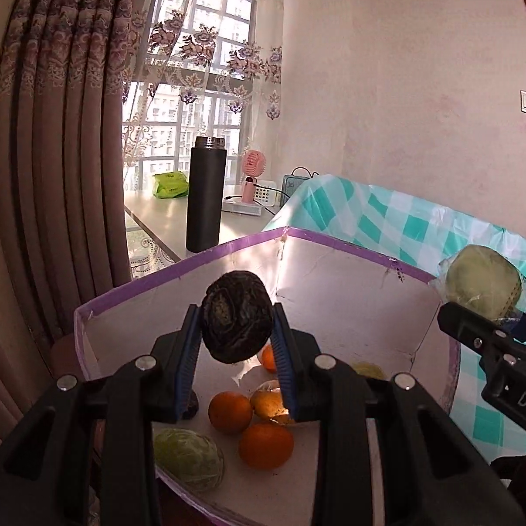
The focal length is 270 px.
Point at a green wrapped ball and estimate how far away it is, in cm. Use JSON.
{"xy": [190, 461], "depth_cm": 13.5}
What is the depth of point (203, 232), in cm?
49.7
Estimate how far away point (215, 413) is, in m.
0.197
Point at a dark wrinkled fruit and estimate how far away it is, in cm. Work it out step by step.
Position in the image: (237, 316)
Opposite edges: (201, 318), (272, 315)
Span in pixels = √((272 - 201)² + (318 - 315)²) = 71 px
Physical span ≈ 3.0 cm
Depth = focal length · physical span / span in pixels = 270 · 3.0 / 71 = 11.4 cm
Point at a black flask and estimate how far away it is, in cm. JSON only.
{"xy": [204, 195], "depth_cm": 47.1}
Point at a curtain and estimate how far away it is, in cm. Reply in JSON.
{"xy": [20, 134], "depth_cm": 43.9}
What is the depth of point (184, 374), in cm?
7.6
